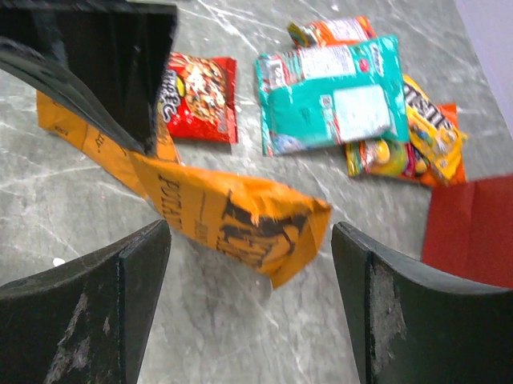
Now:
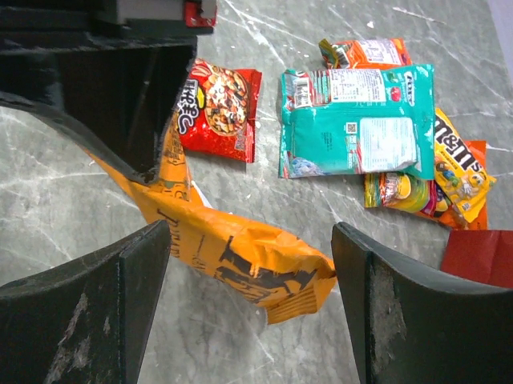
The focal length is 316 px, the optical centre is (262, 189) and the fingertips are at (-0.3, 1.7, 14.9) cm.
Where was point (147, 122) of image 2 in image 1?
[140, 90]
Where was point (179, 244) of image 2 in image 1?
[180, 212]
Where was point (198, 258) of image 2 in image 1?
[200, 223]
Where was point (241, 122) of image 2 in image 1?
[222, 107]
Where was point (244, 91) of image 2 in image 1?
[221, 77]
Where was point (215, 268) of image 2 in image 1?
[217, 229]
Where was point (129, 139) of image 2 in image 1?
[126, 106]
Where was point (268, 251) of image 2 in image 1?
[264, 200]
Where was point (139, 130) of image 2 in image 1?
[135, 98]
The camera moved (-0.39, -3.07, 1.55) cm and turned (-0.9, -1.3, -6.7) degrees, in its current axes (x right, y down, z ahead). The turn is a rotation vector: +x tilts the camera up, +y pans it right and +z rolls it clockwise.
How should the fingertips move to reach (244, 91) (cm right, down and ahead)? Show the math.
Match in image 1: (221, 77)
Lens distortion: small
Without the rotation = (221, 77) rotated by (0.9, 1.3, 6.7) degrees = (242, 68)
Shift in y = 68 - 91 = -23 px
Pixels from centre = 68 - 189 = -121 px
Depth = (focal length × move down - pixels from centre × move ahead) / shift = (316 × (-3.07) - (-121) × 1.55) / (-23) = (-970.12 - (-187.55)) / (-23) = -782.57 / (-23) = 34.0 cm
Right of the camera = (x - centre x) × depth / focal length = (244 - 262) × 34.0 / 316 = -1.9 cm
Down from the camera = (y - centre y) × depth / focal length = (91 - 189) × 34.0 / 316 = -10.5 cm
Offset = (right, down, depth) - fingertips = (-1.9, -10.5, 34.0) - (-0.3, 1.7, 14.9) = (-1.6, -12.2, 19.1) cm
Is that point where the fingertips would close? no
